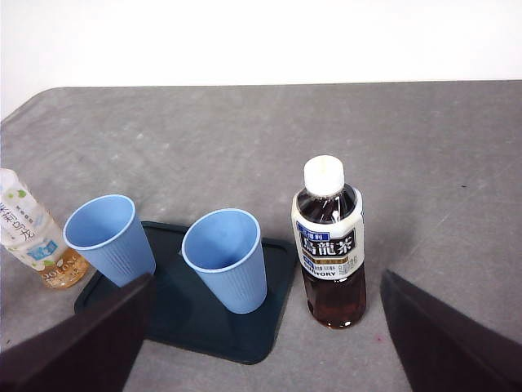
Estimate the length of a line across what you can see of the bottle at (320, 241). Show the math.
Real size ≈ 5.7 cm
Endpoints: (296, 242), (363, 240)
Size in pixels = √((363 − 296)² + (242 − 240)²) = 67 px
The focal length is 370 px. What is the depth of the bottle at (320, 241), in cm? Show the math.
Depth = focal length × real size ÷ size in pixels = 370 × 5.7 ÷ 67 = 31.5 cm
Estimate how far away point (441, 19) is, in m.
0.622
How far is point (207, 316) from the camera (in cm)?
43.2
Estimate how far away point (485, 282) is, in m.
0.408
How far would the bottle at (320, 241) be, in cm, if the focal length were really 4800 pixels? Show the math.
Depth = focal length × real size ÷ size in pixels = 4800 × 5.7 ÷ 67 = 408.4 cm
